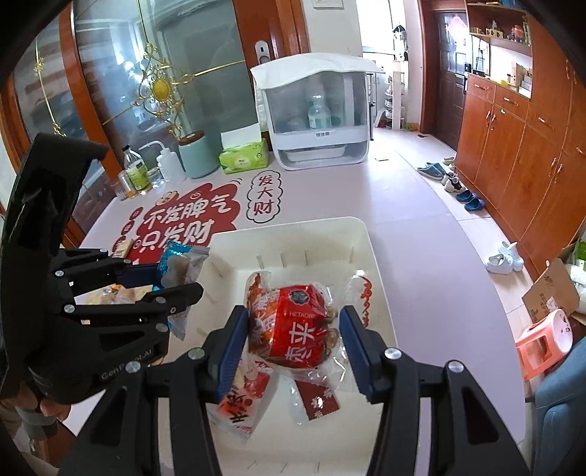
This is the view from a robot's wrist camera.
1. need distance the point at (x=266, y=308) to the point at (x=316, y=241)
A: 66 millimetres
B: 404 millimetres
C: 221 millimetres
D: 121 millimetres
C
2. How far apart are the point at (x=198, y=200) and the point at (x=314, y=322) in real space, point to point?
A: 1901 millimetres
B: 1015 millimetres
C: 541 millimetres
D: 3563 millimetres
C
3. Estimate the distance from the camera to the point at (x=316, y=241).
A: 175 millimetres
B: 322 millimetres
B
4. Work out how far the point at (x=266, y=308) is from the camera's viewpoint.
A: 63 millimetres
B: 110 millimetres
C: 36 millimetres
B
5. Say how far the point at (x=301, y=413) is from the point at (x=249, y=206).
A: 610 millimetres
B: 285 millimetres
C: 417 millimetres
C
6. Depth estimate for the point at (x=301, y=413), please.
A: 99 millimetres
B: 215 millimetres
B
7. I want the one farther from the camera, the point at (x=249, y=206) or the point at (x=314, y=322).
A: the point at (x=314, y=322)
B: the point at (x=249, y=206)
B
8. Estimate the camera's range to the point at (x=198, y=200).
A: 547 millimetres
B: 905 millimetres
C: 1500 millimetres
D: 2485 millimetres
A
